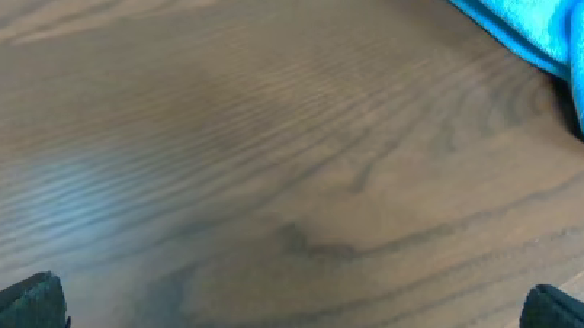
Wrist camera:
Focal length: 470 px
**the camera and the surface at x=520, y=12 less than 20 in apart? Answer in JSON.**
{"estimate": true}

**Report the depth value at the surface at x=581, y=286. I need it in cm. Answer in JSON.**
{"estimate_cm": 26.8}

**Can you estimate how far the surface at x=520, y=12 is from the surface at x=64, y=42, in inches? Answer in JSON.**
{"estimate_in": 12.9}

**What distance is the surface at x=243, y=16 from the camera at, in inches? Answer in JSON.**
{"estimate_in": 13.5}

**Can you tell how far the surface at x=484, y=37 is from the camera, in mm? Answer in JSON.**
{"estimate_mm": 381}

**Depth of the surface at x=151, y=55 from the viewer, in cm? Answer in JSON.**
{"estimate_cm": 30.5}

